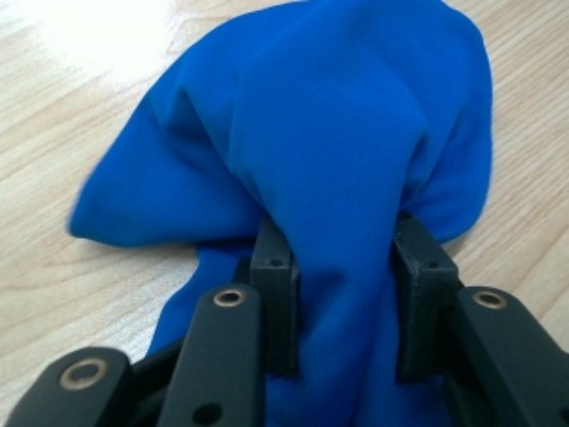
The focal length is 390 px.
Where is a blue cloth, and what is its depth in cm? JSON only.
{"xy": [310, 123], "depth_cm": 7.6}
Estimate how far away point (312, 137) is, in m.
0.076
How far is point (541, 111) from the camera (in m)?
0.145
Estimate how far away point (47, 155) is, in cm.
13.7
